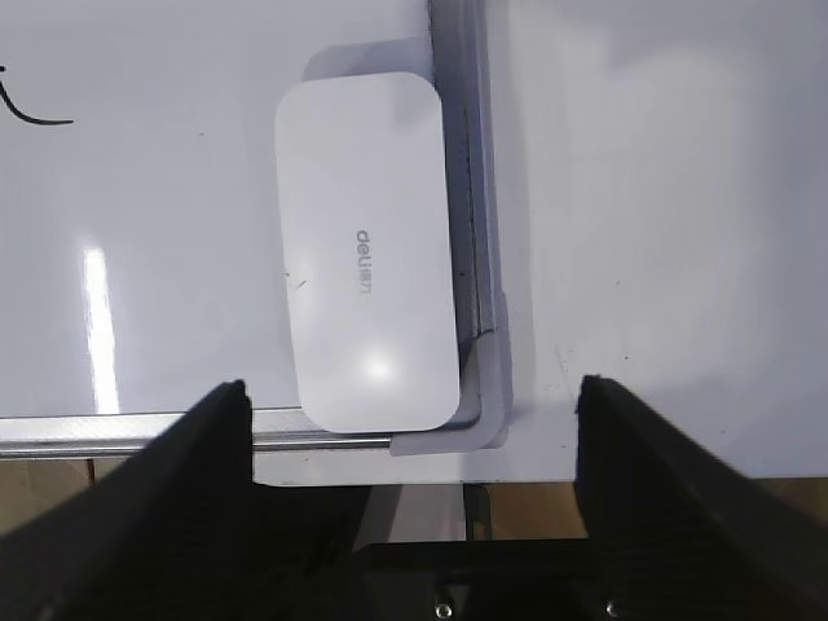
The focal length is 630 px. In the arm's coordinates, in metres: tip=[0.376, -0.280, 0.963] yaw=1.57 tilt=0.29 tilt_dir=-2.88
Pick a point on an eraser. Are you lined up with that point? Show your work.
Eraser: pixel (365, 304)
Going straight down, the gripper lands at: (428, 315)
Offset right in the picture ≈ -0.023 m
Offset up in the picture ≈ 0.004 m
Picture right, in the arm's axes = (cos(yaw), sin(yaw)) = (cos(1.57), sin(1.57)) = (0.001, 1.000)
Picture up, in the arm's axes = (-sin(yaw), cos(yaw)) = (-1.000, 0.001)
Move = offset right * picture right + offset up * picture up = -0.023 * (0.001, 1.000) + 0.004 * (-1.000, 0.001) = (-0.004, -0.023) m
Target = tip + move = (0.376, -0.280) + (-0.004, -0.023) = (0.372, -0.303) m
Length of the move = sqrt((-0.004)^2 + (-0.023)^2) = 0.023 m
Lined up (within 0.02 m)? 0.023 >= 0.02, so no
